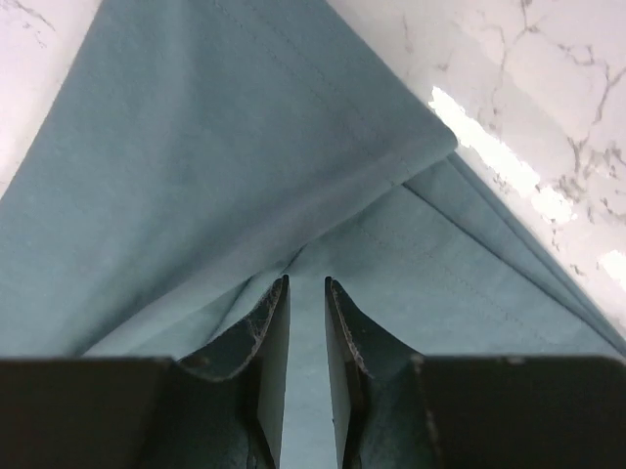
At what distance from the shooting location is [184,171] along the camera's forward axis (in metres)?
0.156

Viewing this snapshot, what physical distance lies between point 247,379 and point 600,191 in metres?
0.133

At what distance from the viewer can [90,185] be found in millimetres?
165

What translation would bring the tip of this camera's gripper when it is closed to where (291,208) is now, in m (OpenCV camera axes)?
(-0.006, -0.031, 0.003)

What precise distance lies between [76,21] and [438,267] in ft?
0.536

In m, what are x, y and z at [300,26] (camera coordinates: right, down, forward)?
(-0.003, -0.068, 0.123)

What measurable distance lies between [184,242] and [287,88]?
0.081 metres

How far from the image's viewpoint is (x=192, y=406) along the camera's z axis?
0.149 feet

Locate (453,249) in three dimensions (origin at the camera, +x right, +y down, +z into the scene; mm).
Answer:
(55, 6, 149)

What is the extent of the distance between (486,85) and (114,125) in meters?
0.139

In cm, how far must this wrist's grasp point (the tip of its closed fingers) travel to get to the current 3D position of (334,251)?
2.1

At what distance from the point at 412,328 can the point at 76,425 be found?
15.5 cm

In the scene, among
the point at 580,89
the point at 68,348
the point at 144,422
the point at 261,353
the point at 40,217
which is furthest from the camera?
the point at 68,348

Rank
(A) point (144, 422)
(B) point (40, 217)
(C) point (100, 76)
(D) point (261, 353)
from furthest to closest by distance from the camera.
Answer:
(B) point (40, 217)
(C) point (100, 76)
(D) point (261, 353)
(A) point (144, 422)

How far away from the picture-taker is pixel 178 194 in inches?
6.33

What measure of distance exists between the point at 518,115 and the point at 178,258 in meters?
0.146

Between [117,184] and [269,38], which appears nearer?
[269,38]

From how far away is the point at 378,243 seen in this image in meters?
0.155

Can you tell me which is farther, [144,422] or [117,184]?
[117,184]

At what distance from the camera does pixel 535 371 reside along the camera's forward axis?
33 mm

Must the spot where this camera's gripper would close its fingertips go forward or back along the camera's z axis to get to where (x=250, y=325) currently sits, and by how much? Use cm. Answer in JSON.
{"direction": "back", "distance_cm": 5.1}

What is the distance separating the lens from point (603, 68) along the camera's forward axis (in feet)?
0.379

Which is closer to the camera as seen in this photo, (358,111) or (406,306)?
(358,111)

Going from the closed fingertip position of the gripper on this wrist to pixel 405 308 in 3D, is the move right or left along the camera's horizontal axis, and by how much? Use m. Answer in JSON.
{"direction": "right", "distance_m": 0.043}

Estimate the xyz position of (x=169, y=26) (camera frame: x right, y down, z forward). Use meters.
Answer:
(-0.049, -0.072, 0.130)

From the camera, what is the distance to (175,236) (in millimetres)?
169

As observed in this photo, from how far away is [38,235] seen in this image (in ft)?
0.590
